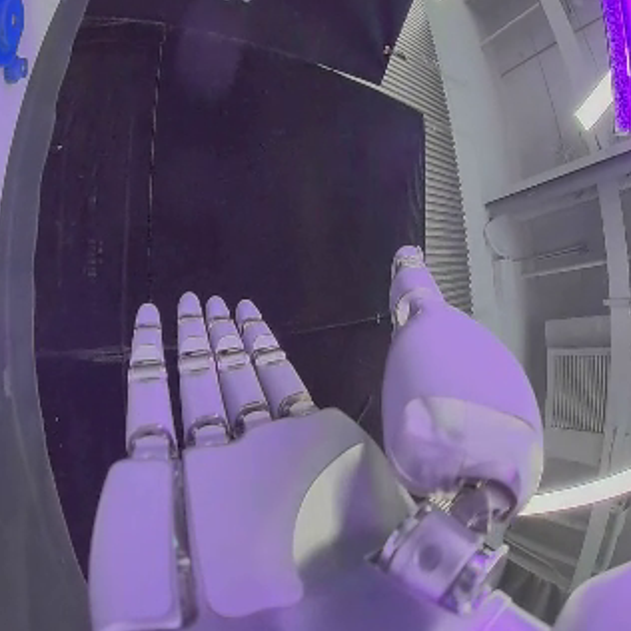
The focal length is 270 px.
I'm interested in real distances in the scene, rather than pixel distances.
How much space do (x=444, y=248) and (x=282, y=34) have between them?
1.035 metres

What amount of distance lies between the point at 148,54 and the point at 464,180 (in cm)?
155.9

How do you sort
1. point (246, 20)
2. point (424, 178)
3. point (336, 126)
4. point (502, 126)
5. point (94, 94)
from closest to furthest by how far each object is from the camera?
point (94, 94), point (246, 20), point (336, 126), point (424, 178), point (502, 126)

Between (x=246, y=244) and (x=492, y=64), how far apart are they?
254.1 cm

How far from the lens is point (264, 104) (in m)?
0.727

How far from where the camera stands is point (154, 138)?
0.594 meters

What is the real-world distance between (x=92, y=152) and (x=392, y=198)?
1031 mm

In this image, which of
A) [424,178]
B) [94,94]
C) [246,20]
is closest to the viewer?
[94,94]

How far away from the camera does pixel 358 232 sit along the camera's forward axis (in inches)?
36.79

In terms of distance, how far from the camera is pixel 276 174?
30.34 inches

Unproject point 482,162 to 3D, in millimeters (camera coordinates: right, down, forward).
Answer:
(1096, -758, 1426)

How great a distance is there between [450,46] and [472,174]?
0.799 metres

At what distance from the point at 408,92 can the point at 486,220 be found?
2.662ft

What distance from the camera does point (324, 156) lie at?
845mm

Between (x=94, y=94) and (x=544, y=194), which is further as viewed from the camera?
(x=544, y=194)

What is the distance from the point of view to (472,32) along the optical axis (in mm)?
1512

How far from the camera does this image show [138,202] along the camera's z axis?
0.597 metres

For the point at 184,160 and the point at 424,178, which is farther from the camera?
the point at 424,178

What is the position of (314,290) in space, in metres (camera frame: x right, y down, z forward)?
(-0.003, -0.064, 0.866)

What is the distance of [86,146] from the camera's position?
49.6 cm

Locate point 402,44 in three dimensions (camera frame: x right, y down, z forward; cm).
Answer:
(47.1, -114.2, 108.4)

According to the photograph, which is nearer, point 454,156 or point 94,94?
point 94,94

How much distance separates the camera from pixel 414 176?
1.067 m
